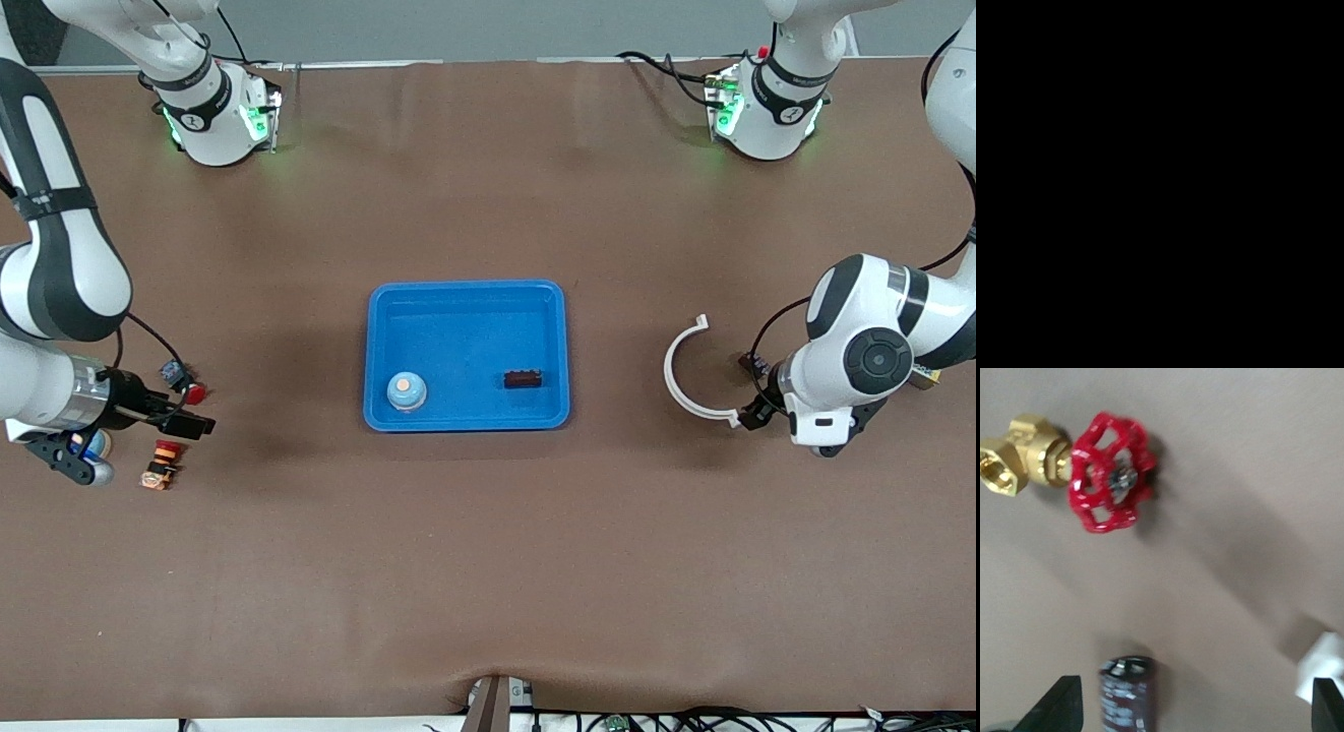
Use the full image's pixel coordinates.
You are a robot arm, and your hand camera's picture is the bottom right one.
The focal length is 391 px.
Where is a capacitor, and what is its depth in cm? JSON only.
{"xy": [1128, 721], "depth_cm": 19.7}
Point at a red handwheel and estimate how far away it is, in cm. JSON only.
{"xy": [1089, 471], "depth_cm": 14.9}
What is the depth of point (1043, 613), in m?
0.223
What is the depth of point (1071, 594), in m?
0.217
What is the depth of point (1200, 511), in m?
0.189
